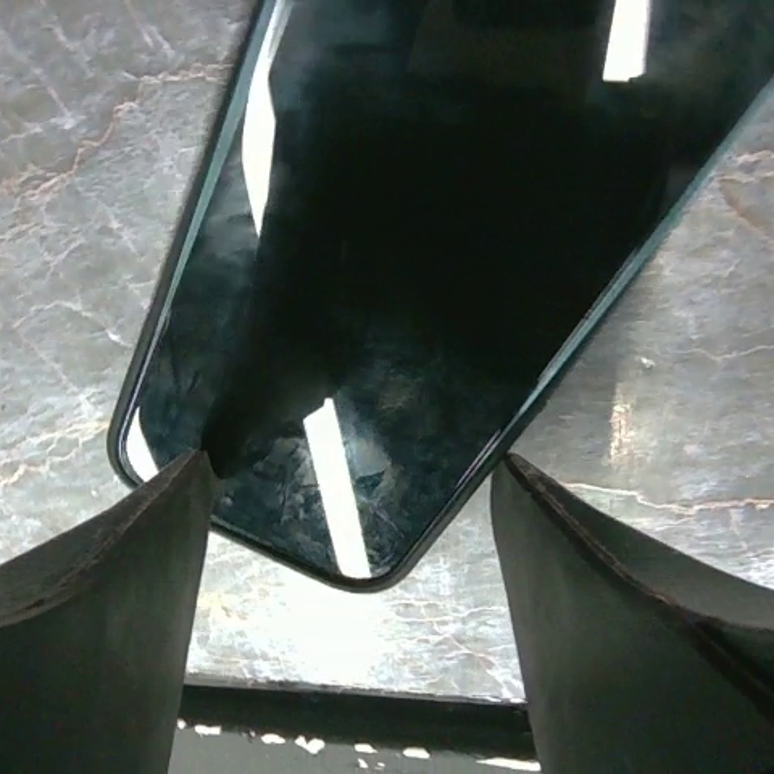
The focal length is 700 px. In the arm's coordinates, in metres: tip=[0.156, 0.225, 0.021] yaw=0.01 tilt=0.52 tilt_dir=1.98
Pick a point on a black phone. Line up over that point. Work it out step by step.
Black phone: pixel (453, 242)
Spot straight below the gripper: (350, 470)
Gap right in the picture ≈ 0.020 m
Gap up in the picture ≈ 0.050 m
Picture right, in the arm's axes = (cos(yaw), sin(yaw)) = (cos(0.01), sin(0.01)) = (1.000, 0.010)
Picture up, in the arm's axes = (-sin(yaw), cos(yaw)) = (-0.010, 1.000)
Move = gap right × picture right + gap up × picture up = 0.020 × (1.000, 0.010) + 0.050 × (-0.010, 1.000) = (0.019, 0.050) m
Goal = tip + move = (0.156, 0.225) + (0.019, 0.050) = (0.175, 0.275) m
Length of the move = √(0.019² + 0.050²) = 0.053 m
Lined up before the move (within 0.02 m)? 0.053 ≥ 0.02, so no
